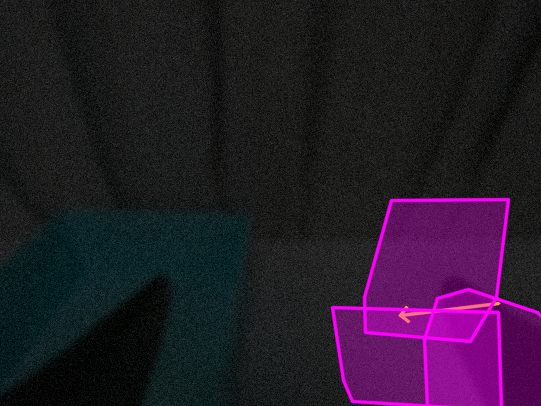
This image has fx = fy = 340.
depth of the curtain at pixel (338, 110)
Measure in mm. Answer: about 410 millimetres
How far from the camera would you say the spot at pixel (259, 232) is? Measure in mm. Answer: about 531 millimetres
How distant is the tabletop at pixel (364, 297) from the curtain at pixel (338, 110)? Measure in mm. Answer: about 242 millimetres
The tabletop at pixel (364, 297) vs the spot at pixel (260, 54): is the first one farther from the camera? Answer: yes
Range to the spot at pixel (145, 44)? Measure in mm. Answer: about 364 millimetres
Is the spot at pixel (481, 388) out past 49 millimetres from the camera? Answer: yes
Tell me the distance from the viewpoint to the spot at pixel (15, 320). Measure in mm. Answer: about 349 millimetres
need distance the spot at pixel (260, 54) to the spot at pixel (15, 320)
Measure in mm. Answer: about 386 millimetres
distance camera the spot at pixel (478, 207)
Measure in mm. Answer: about 513 millimetres
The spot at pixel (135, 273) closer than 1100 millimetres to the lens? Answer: yes
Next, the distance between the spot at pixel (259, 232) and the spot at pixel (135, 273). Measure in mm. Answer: about 189 millimetres
